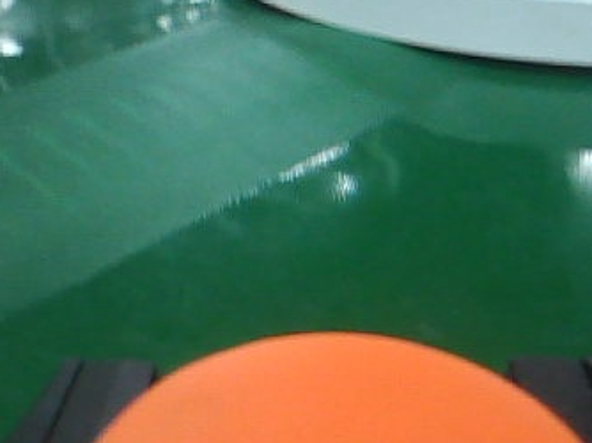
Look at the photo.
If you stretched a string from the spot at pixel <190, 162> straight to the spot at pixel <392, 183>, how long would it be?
Close to 77 mm.
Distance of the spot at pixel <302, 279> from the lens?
Its depth is about 266 mm.
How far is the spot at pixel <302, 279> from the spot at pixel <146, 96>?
Somewhere around 157 mm.
